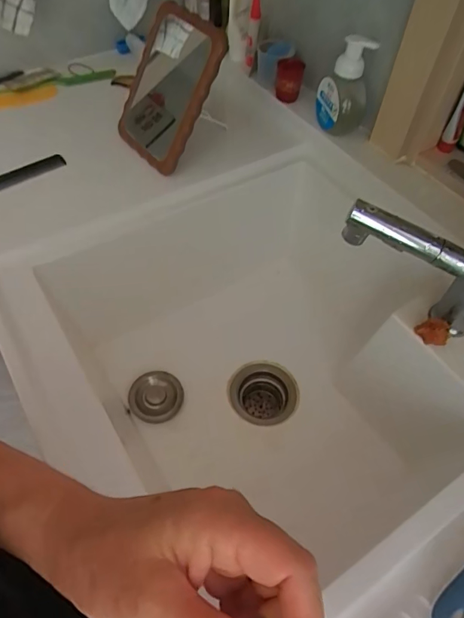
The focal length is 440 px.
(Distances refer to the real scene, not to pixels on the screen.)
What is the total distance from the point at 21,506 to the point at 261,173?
23.92 inches

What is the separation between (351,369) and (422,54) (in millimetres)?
442

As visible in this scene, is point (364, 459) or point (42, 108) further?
point (42, 108)

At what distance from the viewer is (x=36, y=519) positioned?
20.8 centimetres

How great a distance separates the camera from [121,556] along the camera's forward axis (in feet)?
0.59

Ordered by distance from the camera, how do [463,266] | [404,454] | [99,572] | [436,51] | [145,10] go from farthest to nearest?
[145,10], [404,454], [436,51], [463,266], [99,572]

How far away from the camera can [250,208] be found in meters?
0.70

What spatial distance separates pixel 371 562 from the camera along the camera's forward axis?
0.39m

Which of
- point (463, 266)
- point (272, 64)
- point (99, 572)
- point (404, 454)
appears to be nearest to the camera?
point (99, 572)

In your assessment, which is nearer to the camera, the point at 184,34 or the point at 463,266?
the point at 463,266

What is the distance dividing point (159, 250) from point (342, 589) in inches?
18.57

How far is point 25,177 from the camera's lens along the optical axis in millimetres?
661

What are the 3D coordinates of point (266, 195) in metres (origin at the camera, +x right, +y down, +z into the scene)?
(0.055, -0.183, 0.702)

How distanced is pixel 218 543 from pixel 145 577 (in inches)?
1.24

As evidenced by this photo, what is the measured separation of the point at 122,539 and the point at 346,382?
0.55 meters

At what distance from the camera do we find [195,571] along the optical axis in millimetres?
179

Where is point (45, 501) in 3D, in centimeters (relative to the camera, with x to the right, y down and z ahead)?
(-9.2, 9.5, 21.6)

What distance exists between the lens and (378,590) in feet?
1.27

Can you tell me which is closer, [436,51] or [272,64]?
[436,51]

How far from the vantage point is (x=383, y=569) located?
39.3 cm

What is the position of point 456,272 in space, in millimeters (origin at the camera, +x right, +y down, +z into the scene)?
(243, -40, 472)

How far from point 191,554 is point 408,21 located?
644 mm

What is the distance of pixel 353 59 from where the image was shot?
2.038ft
